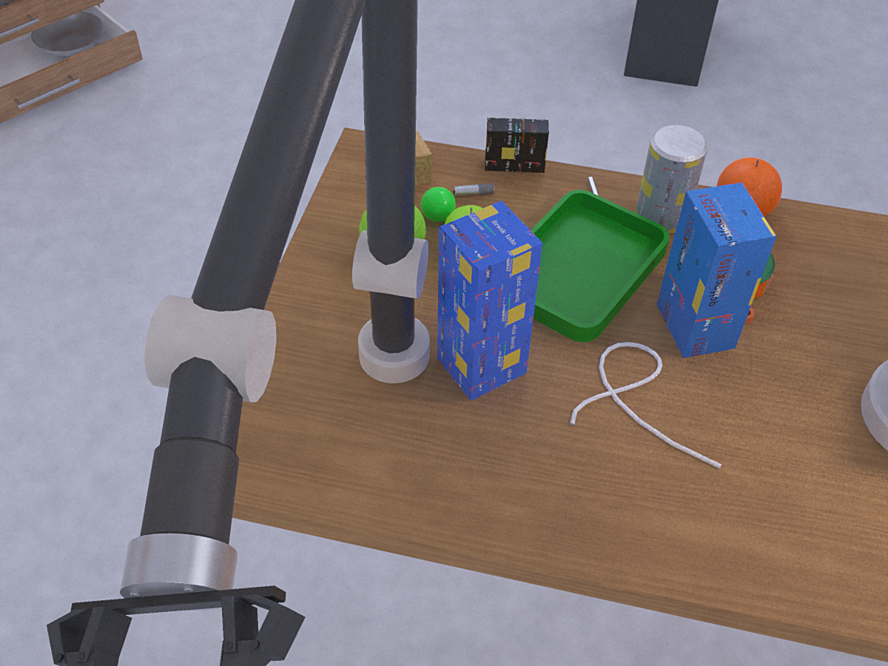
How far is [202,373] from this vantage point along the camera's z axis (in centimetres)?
60.2

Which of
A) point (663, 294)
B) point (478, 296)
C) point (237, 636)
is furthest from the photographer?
point (663, 294)

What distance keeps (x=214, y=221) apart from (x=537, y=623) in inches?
46.46

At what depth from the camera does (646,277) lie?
3.918ft

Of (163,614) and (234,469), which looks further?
(163,614)

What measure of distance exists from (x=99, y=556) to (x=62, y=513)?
120mm

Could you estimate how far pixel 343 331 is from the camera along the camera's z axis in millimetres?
1136

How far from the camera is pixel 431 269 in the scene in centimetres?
120.0

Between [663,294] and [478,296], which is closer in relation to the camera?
[478,296]

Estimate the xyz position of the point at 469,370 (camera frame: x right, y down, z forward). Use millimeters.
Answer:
(26, 39, 1043)

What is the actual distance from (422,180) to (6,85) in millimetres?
1616

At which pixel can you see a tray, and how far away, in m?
(592, 263), 1.207 m

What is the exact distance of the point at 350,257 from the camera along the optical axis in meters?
1.211

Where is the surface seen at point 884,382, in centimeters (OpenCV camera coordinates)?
(46.0, 5.1, 105.5)

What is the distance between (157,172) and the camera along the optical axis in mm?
2413

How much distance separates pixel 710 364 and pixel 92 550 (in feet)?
3.840

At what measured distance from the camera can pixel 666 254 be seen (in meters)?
1.222

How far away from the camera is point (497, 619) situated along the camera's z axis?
1.694 metres
